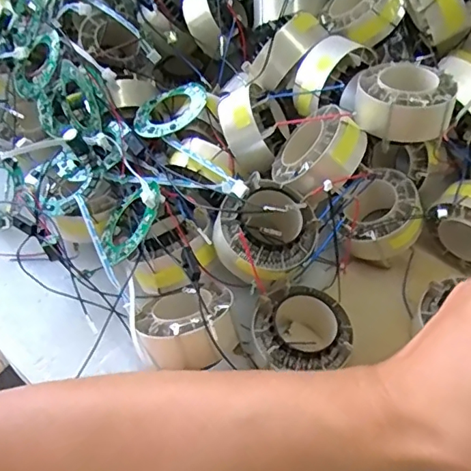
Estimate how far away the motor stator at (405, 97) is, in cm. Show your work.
Edge pixels: (354, 102), (455, 102)
Actual span ≈ 7.1 cm
Apparent span = 455 - 354 = 101 px
Focal length ≈ 510 px
Depth = focal length × actual span / apparent span = 510 × 7.1 / 101 = 35.9 cm
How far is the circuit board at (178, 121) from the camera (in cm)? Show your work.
Edge pixels: (133, 130), (207, 93)
Actual span ≈ 6.9 cm
Apparent span = √((207 - 133)² + (130 - 93)²) = 83 px
Depth = focal length × actual span / apparent span = 510 × 6.9 / 83 = 42.4 cm
